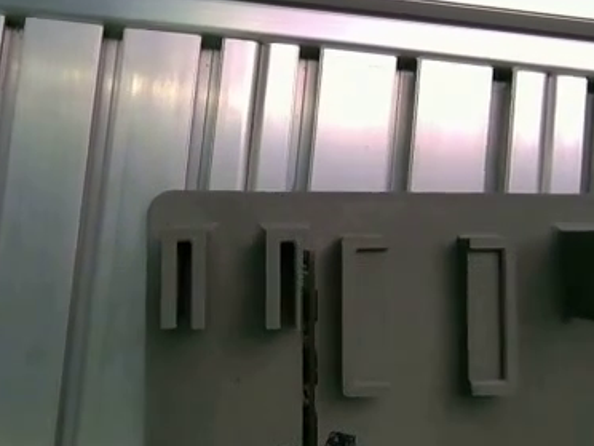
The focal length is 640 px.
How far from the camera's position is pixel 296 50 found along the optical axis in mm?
251

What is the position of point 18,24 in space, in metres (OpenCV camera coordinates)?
(-0.111, -0.079, 0.244)

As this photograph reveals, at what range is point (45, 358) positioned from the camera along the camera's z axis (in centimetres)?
23.8

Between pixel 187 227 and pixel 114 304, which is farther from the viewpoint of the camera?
pixel 114 304

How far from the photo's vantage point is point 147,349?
23.8 centimetres

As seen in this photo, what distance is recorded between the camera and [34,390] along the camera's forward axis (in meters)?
0.238

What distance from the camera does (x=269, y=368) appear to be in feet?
0.791

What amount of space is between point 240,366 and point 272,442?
31 mm

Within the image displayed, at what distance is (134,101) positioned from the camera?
24.4 centimetres

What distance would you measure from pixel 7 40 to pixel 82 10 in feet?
0.106

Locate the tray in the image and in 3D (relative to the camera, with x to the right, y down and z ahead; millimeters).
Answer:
(554, 421), at (99, 76, 250)

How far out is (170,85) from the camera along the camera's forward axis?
0.245 metres

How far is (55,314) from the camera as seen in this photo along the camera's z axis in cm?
23.9

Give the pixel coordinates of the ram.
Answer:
(308, 339)

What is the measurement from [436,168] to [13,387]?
185mm

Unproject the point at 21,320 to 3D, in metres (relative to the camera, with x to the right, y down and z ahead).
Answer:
(-0.106, 0.037, 0.238)

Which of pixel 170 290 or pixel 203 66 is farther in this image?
pixel 203 66

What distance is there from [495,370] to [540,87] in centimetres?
11.4
